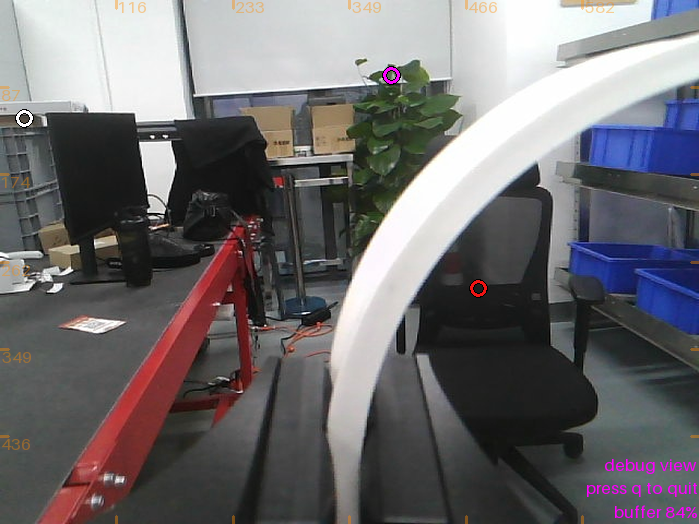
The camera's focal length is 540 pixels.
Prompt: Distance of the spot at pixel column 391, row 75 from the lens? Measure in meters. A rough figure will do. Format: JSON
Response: {"value_m": 3.2}

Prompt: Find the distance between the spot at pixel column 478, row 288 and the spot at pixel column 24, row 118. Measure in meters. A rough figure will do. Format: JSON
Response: {"value_m": 1.7}

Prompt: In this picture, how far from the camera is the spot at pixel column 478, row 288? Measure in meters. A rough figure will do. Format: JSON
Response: {"value_m": 1.8}

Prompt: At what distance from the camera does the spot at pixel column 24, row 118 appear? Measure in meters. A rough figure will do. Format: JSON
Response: {"value_m": 2.0}

